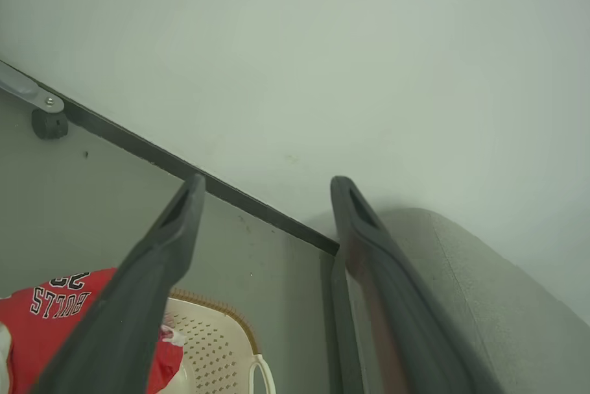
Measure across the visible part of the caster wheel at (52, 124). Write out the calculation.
Actual size ~ 6.0 cm
Edge pixels: (32, 124), (67, 124)
Apparent size = 67 - 32 = 35 px
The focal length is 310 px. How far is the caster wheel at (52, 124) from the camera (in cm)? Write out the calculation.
Distance from the camera = focal length * actual size / apparent size = 310 * 6.0 / 35 = 53.1 cm
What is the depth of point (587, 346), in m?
0.664
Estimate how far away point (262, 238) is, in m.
0.777
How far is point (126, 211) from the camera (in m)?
0.587
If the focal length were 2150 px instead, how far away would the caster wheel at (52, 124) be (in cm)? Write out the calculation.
Distance from the camera = focal length * actual size / apparent size = 2150 * 6.0 / 35 = 368.6 cm
